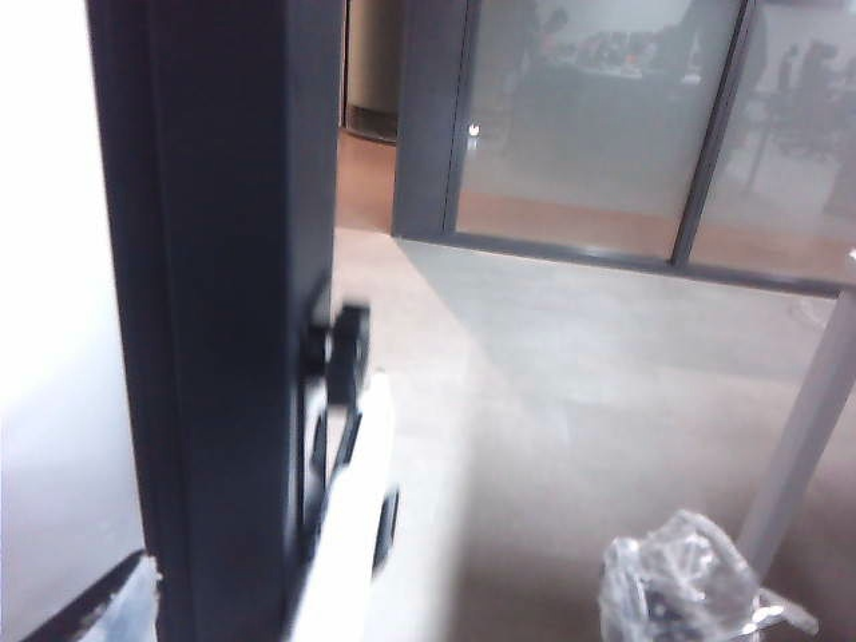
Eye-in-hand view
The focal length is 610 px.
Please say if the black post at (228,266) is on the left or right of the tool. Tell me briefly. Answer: Looks like left.
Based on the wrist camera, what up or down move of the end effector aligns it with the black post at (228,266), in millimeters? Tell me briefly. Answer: Move 34 millimetres up.
